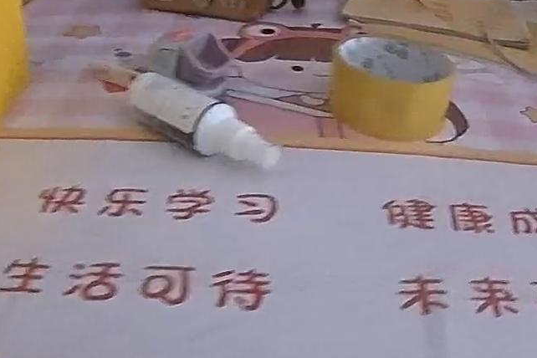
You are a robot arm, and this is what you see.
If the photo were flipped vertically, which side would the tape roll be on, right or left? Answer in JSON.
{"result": "right"}
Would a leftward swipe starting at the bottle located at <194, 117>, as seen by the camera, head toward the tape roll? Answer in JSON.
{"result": "no"}
